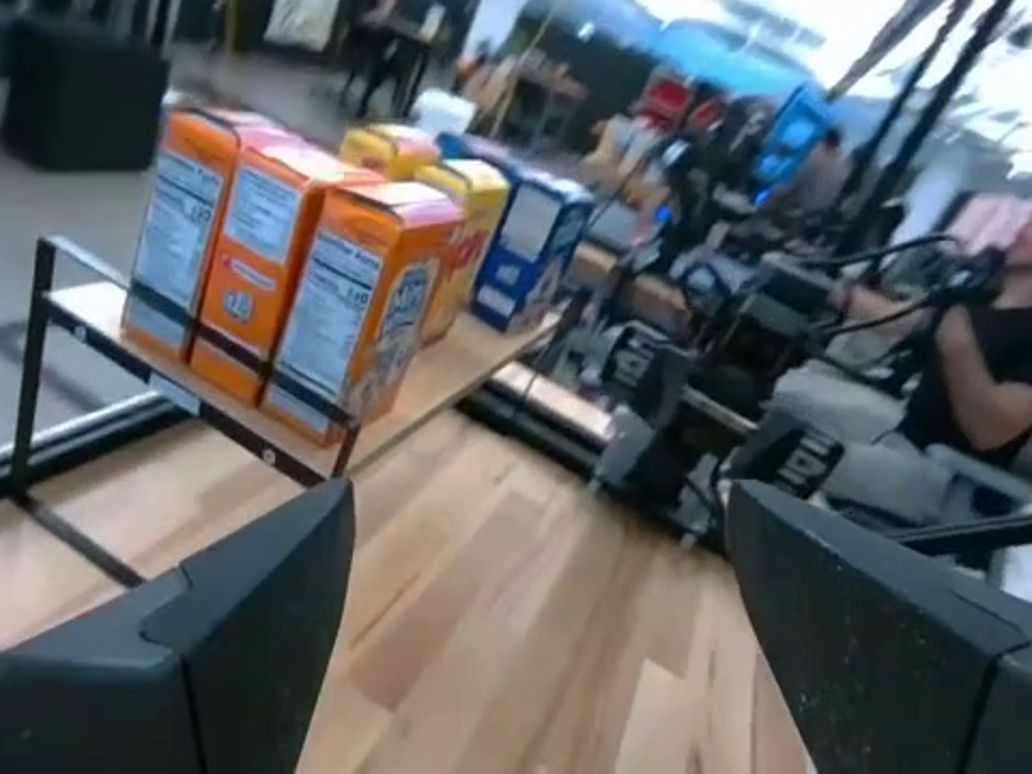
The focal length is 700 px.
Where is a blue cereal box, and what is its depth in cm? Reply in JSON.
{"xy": [540, 228], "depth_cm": 55.8}
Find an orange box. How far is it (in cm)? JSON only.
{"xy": [203, 140], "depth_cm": 31.8}
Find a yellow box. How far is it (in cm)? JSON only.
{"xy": [392, 149], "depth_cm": 44.9}
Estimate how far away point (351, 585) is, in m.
0.49
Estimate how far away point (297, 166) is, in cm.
31.5
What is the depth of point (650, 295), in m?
1.73
